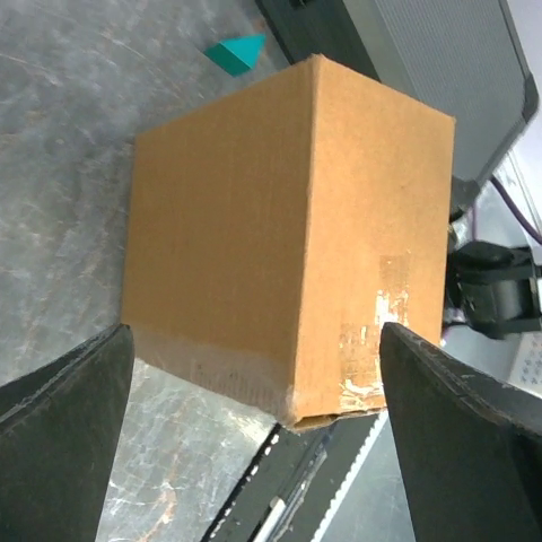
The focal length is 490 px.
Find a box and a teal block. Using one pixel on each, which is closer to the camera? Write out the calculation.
Box: pixel (290, 197), depth: about 22.0 cm
Teal block: pixel (234, 53), depth: about 38.2 cm
Compare the depths: 22.0 < 38.2
Closer to the camera: box
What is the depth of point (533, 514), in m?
0.065
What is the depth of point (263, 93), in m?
0.239
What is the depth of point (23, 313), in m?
0.316
